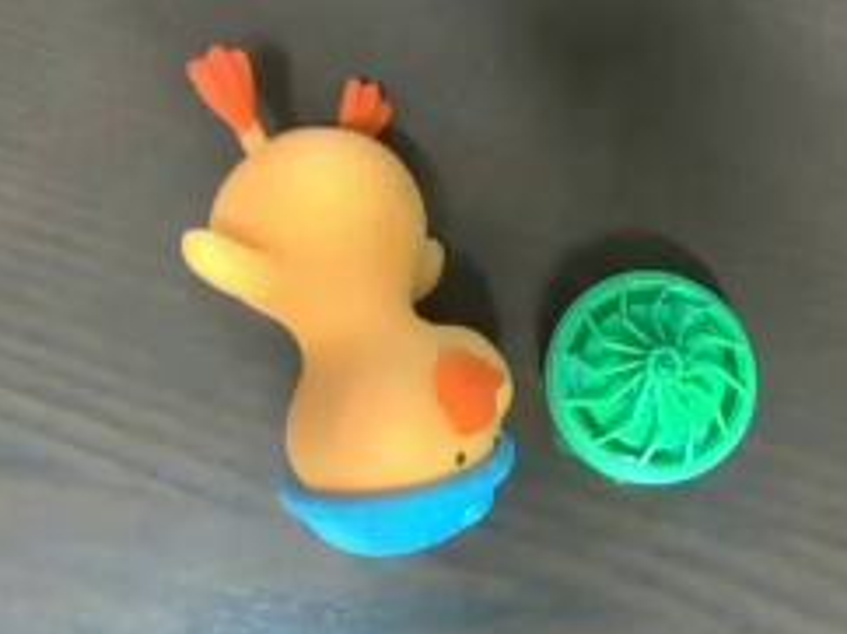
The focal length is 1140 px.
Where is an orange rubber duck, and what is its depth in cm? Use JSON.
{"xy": [320, 246], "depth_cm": 25.7}
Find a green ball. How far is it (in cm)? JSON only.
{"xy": [652, 369], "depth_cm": 27.1}
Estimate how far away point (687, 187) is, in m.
0.32
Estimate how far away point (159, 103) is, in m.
0.31
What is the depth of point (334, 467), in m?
0.25
